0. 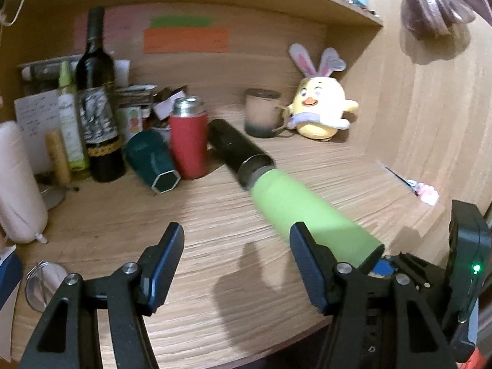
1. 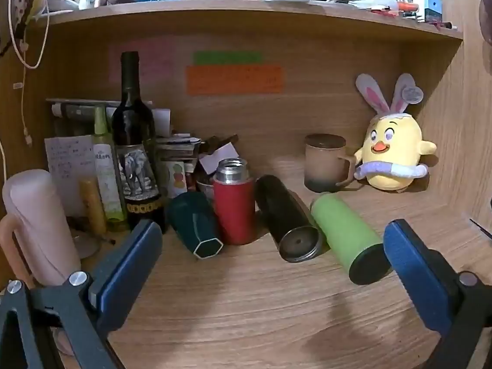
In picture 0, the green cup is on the left.
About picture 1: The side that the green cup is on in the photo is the right.
